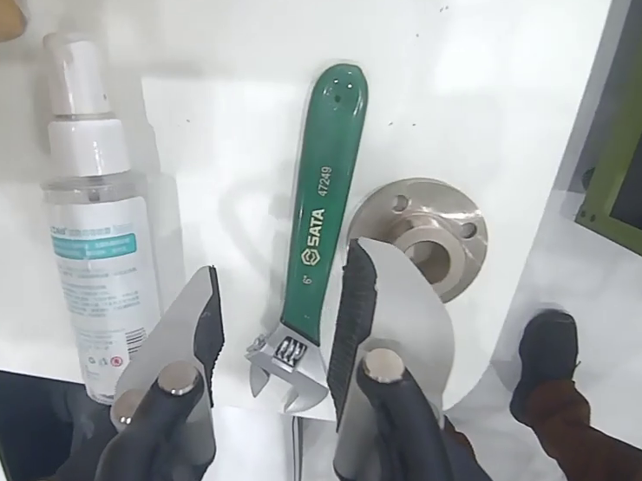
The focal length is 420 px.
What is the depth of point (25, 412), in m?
0.61
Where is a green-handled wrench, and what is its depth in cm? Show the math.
Pixel: (287, 351)
Edge pixels: (286, 380), (329, 68)
Apparent span = √((329 - 286)² + (380 - 68)²) = 315 px
True span ≈ 13.5 cm
Distance = focal length · true span / apparent span = 420 · 13.5 / 315 = 18.0 cm
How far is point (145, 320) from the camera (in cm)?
16.9
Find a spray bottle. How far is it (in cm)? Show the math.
Pixel: (94, 196)
Edge pixels: (50, 224), (147, 206)
Apparent span = √((147 - 50)² + (224 - 206)²) = 99 px
True span ≈ 3.4 cm
Distance = focal length · true span / apparent span = 420 · 3.4 / 99 = 14.4 cm
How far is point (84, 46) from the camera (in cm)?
13.7
